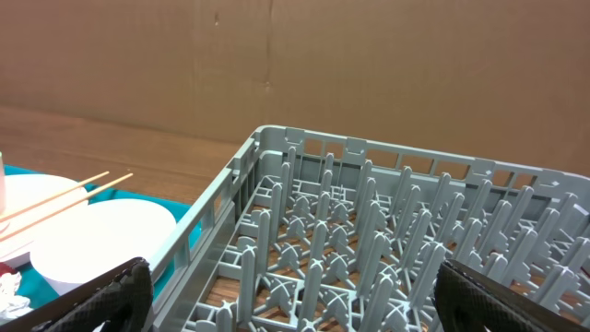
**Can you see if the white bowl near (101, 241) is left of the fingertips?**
yes

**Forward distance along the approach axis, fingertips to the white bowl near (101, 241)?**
roughly 15.2 cm

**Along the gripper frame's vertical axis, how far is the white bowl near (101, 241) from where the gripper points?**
11.1 cm down

